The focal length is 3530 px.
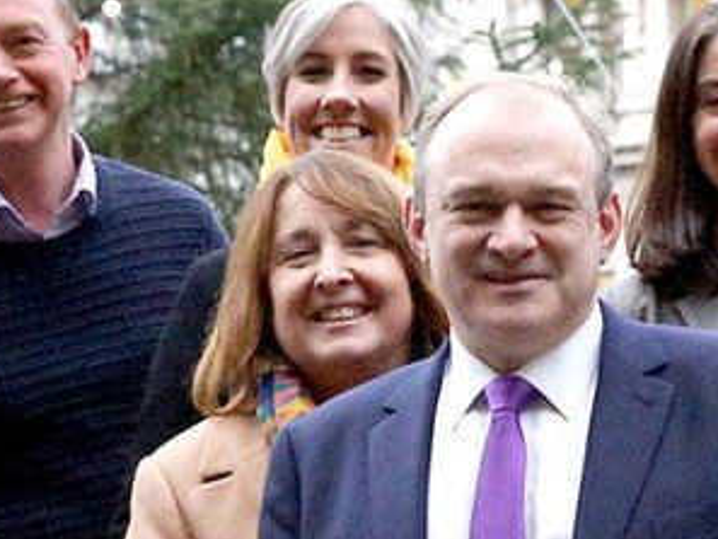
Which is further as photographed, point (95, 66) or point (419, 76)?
point (95, 66)

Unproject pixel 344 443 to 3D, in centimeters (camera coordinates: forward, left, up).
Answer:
(453, 2, -22)

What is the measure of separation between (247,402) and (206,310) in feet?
1.63

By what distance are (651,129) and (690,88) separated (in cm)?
19

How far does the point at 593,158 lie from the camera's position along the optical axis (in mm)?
4496

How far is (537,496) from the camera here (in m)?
4.39

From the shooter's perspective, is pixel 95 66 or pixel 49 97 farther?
pixel 95 66

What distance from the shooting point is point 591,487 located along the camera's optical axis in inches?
170

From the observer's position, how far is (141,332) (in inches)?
244

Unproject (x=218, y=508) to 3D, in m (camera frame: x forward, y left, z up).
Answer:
(5.15, 0.20, -0.35)

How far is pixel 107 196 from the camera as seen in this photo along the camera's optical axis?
6406 mm

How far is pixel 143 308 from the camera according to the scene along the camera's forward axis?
623cm

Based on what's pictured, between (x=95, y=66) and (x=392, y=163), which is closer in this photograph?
(x=392, y=163)

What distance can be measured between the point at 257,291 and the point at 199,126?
10.0m

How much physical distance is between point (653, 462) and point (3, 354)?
2.06 m

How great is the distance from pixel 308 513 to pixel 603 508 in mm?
419

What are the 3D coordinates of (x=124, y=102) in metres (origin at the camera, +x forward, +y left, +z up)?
(15.15, 1.00, 0.71)

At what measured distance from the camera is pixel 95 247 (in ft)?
20.7

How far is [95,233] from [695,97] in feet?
4.30

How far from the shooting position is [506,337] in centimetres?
442

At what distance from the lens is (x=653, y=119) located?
563 cm
